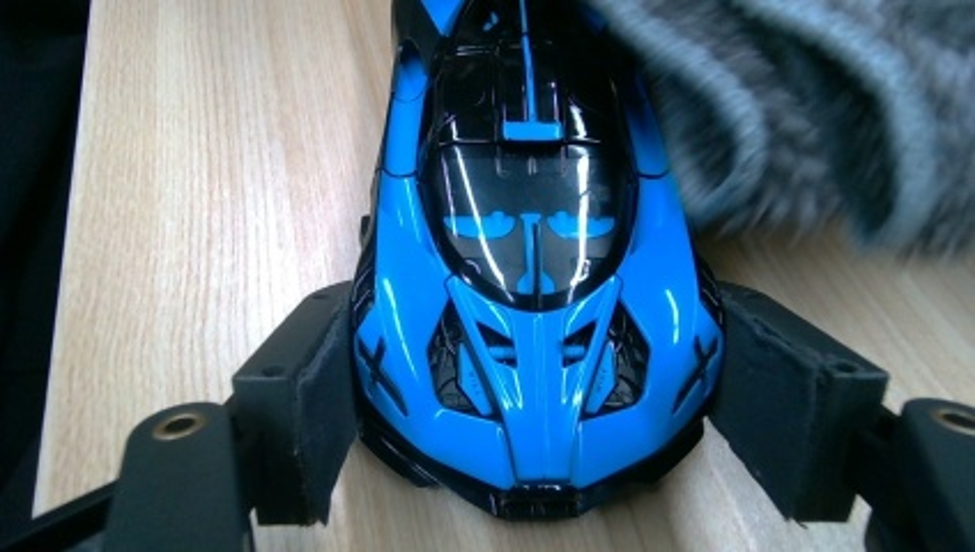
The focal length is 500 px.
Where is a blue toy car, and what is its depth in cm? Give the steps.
Location: (539, 334)
Endpoints: (362, 258), (695, 258)
Size in pixels = 695 - 362 = 333 px
Real size ≈ 5.5 cm
Distance from the camera = focal length × real size / size in pixels = 500 × 5.5 / 333 = 8.3 cm
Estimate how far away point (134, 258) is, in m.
0.123
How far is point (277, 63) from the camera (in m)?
0.158
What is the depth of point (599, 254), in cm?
8.1
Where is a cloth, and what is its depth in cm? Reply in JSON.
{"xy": [815, 93], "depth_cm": 8.6}
